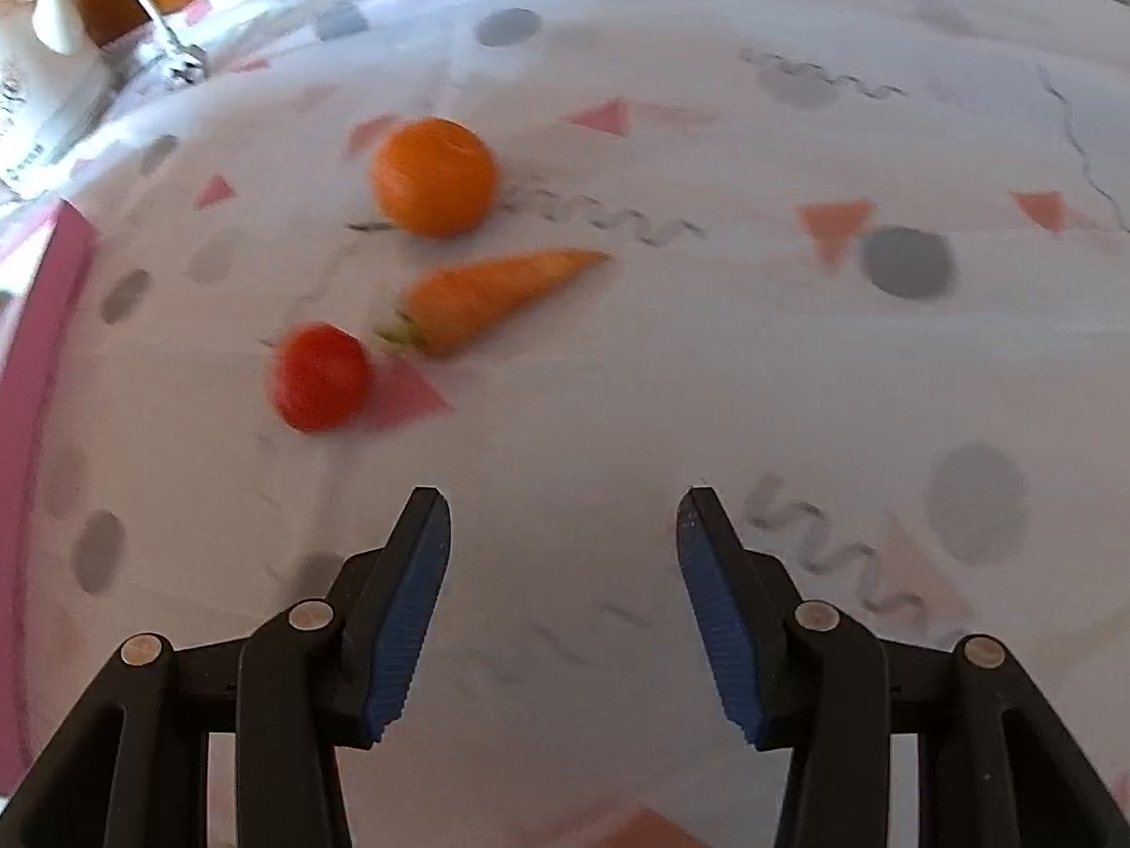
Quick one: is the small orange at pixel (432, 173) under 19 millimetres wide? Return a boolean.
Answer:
False
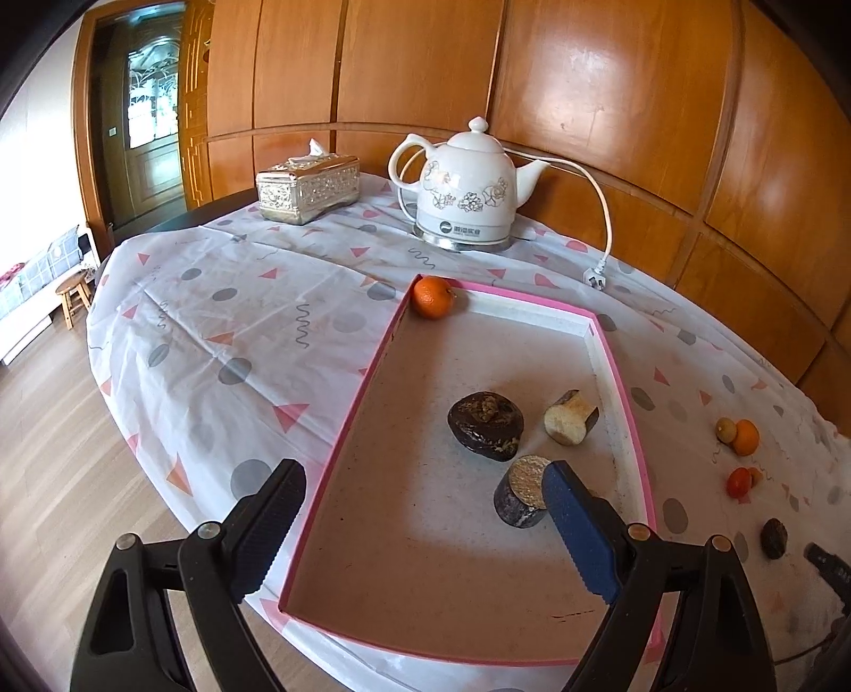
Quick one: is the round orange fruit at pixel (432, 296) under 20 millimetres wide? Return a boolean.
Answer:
False
